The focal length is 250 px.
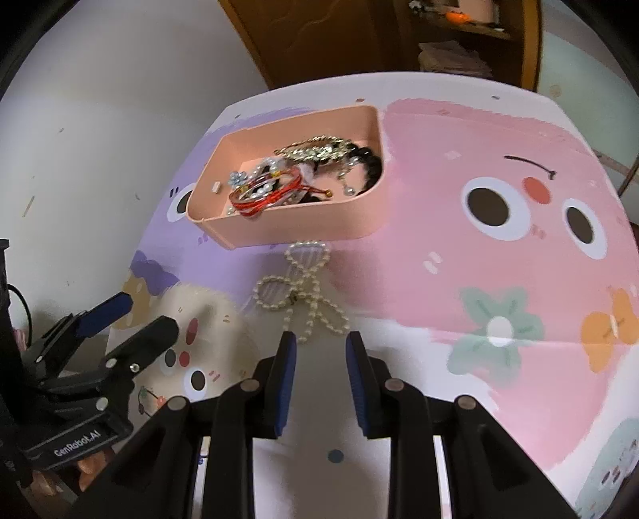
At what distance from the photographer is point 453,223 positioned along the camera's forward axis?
0.165 meters

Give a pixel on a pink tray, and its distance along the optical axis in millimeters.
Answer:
[303, 229], 179 millimeters

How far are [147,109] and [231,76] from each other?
22.49 inches

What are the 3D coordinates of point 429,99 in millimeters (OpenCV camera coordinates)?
(144, -233, 237)

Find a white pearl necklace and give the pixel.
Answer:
(301, 291)

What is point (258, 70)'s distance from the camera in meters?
1.056

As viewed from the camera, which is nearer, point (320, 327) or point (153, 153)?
point (320, 327)

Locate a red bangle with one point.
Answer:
(265,195)

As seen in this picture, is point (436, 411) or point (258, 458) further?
point (258, 458)

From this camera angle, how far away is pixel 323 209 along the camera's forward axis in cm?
15.4

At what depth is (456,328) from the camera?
137 mm

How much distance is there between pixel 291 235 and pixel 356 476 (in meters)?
0.182

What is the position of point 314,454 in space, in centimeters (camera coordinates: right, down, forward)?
(-0.4, 11.9, 13.0)

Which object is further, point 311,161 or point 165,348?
point 311,161

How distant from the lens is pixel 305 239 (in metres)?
0.192

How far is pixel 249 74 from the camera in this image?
3.285ft

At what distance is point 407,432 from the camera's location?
55 mm

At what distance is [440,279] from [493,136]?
0.193 m

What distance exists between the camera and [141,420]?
17.4cm

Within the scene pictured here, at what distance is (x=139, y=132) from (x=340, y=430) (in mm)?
973
